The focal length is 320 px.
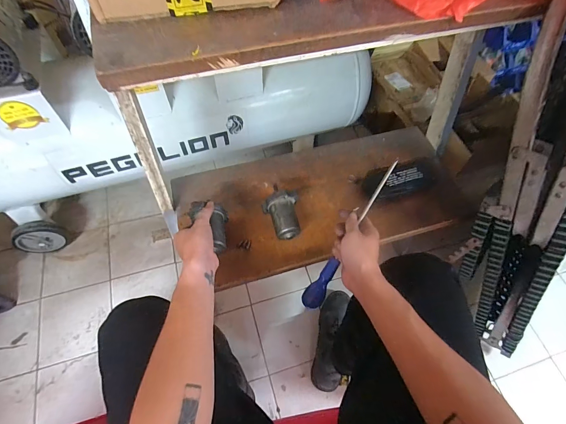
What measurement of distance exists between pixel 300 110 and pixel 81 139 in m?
0.559

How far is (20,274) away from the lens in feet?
3.121

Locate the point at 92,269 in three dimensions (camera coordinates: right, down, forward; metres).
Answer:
(-0.588, 0.177, 0.980)

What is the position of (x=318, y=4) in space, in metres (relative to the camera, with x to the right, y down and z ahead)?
(0.041, -0.242, 0.369)

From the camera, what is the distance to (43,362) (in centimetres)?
85.2

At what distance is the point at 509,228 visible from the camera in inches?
22.77

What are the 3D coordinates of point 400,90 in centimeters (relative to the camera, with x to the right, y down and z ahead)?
(44.2, -45.7, 118.9)

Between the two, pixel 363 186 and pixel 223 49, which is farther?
pixel 363 186

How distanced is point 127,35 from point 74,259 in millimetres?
882

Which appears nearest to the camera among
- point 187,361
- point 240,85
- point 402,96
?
point 187,361

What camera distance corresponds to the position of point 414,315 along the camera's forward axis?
40.6cm

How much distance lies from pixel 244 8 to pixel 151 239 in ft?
2.759

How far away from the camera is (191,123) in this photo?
0.806m

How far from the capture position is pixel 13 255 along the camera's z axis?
100.1cm

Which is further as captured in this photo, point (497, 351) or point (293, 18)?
point (497, 351)

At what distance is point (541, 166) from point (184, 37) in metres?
0.510

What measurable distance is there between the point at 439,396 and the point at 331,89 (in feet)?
2.486

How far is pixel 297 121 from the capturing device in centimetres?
92.5

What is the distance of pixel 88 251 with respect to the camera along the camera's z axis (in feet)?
3.272

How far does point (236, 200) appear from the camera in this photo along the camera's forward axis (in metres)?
0.671

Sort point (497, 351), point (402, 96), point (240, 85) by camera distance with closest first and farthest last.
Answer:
point (240, 85) < point (497, 351) < point (402, 96)

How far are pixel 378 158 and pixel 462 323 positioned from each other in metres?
0.396

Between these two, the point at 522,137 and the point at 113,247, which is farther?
the point at 113,247
